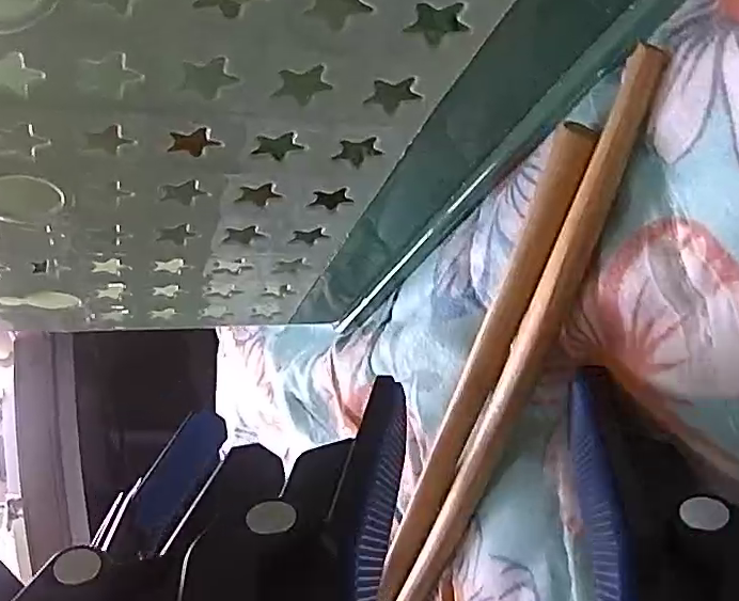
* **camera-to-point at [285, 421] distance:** 10.6 inches.
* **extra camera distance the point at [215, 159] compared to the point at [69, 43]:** 1.5 inches.
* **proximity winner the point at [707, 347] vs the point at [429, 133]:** The point at [707, 347].
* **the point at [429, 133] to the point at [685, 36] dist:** 2.1 inches.
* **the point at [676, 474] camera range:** 3.3 inches.
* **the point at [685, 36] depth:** 3.3 inches.
